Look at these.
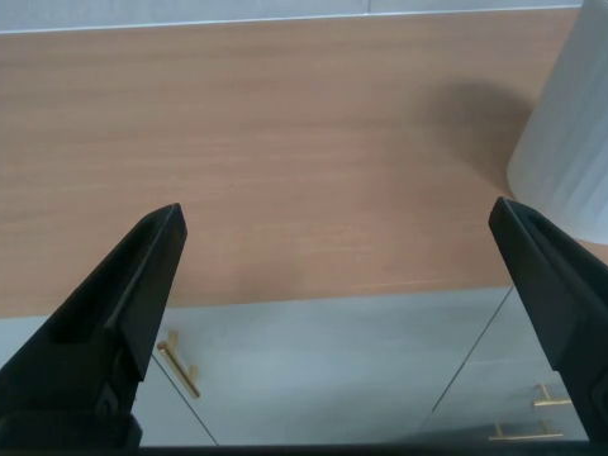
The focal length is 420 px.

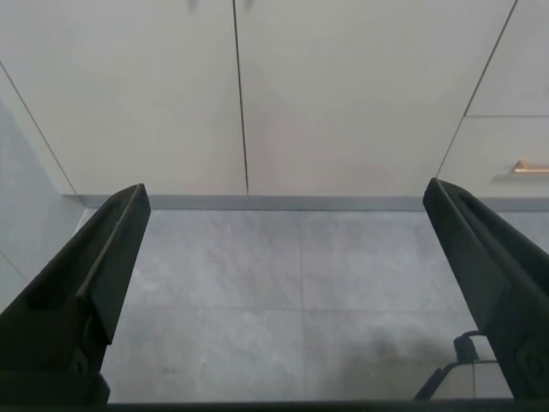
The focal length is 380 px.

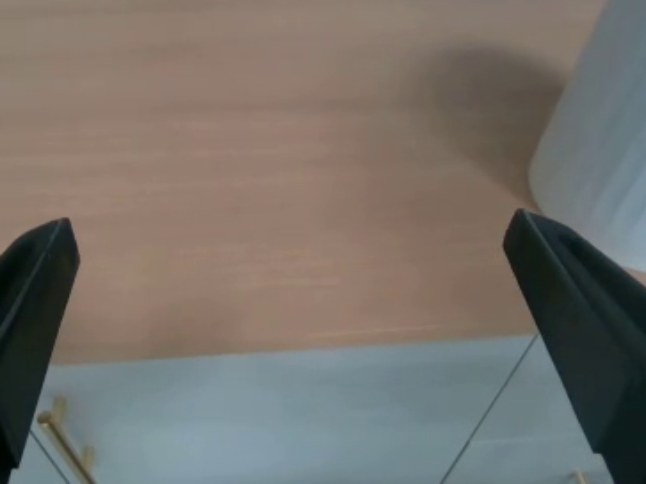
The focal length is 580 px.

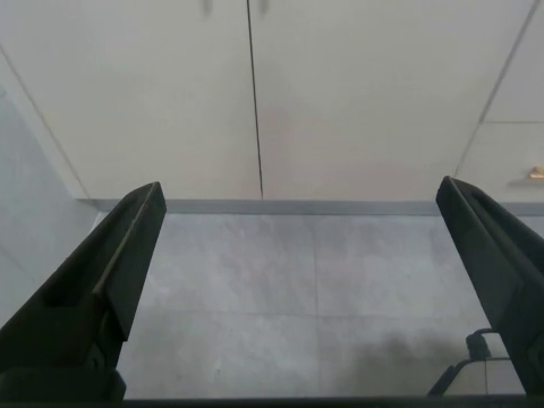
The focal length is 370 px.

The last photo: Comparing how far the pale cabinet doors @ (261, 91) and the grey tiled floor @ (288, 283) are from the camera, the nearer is the pale cabinet doors.
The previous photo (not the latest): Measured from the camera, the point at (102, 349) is 342 mm away.
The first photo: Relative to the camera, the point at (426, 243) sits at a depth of 397 mm.
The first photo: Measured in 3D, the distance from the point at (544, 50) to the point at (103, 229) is 720 mm.
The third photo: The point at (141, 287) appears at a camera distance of 378 mm.
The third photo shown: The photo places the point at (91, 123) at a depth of 497 mm.
